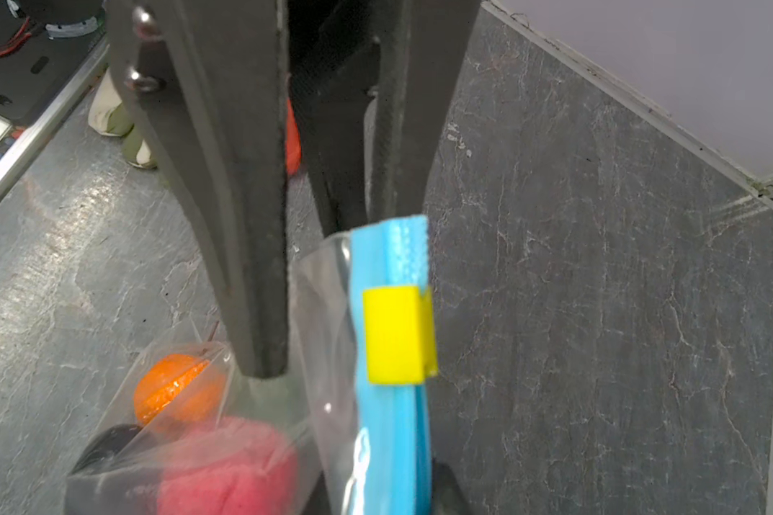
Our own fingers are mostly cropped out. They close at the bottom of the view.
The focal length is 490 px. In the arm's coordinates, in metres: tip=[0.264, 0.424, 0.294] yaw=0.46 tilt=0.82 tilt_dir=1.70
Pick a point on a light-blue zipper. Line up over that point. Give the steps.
Light-blue zipper: pixel (387, 475)
Where the gripper would land: (377, 494)
Gap right in the picture ~ -0.005 m, ignoring height (the point only appears right of the landing spot because of the viewpoint)
Gap up in the picture ~ 0.007 m
Picture right, in the arm's axes = (cos(yaw), sin(yaw)) = (cos(0.46), sin(0.46)) = (0.896, 0.444)
Picture up, in the arm's axes = (-sin(yaw), cos(yaw)) = (-0.444, 0.896)
Move = gap right * picture right + gap up * picture up = -0.005 * (0.896, 0.444) + 0.007 * (-0.444, 0.896) = (-0.008, 0.004) m
Goal = tip + move = (0.264, 0.424) + (-0.008, 0.004) = (0.256, 0.428) m
Distance to move = sqrt((-0.008)**2 + 0.004**2) = 0.009 m
Lined up before moving (within 0.02 m)? 0.009 < 0.02, so yes
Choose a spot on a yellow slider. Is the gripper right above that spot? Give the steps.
Yellow slider: pixel (400, 334)
Where the gripper would land: (377, 494)
Gap right in the picture ~ -0.004 m
Gap up in the picture ~ 0.028 m
Picture right, in the arm's axes = (cos(yaw), sin(yaw)) = (cos(0.46), sin(0.46)) = (0.896, 0.444)
Picture up, in the arm's axes = (-sin(yaw), cos(yaw)) = (-0.444, 0.896)
Move = gap right * picture right + gap up * picture up = -0.004 * (0.896, 0.444) + 0.028 * (-0.444, 0.896) = (-0.016, 0.023) m
Goal = tip + move = (0.264, 0.424) + (-0.016, 0.023) = (0.248, 0.447) m
Distance to move = sqrt((-0.016)**2 + 0.023**2) = 0.028 m
Lined up (within 0.02 m)? 0.028 >= 0.02, so no
